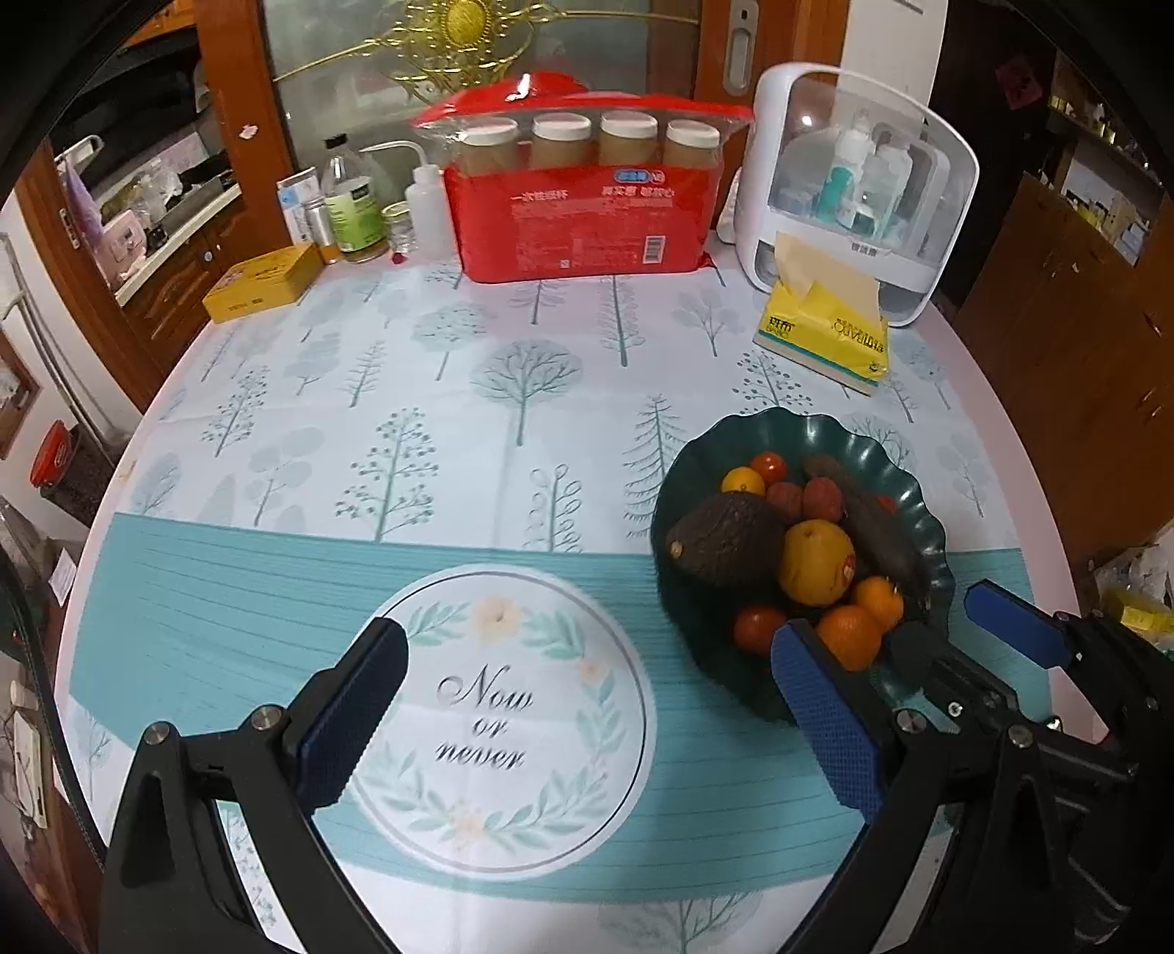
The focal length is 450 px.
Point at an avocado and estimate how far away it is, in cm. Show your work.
Pixel: (723, 540)
Edge pixels: (715, 587), (734, 492)
Size in the image = sqrt((734 - 715)**2 + (587 - 492)**2) = 97 px
Physical size ~ 5.6 cm
Depth = focal length * physical size / size in the image = 450 * 5.6 / 97 = 26.0 cm
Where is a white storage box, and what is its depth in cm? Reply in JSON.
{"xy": [859, 191], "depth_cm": 34.9}
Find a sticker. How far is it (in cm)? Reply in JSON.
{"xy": [847, 568], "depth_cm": 23.1}
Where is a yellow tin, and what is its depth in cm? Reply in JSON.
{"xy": [261, 283], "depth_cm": 44.2}
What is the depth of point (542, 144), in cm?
32.1
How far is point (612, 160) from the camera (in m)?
0.343
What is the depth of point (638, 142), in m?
0.327
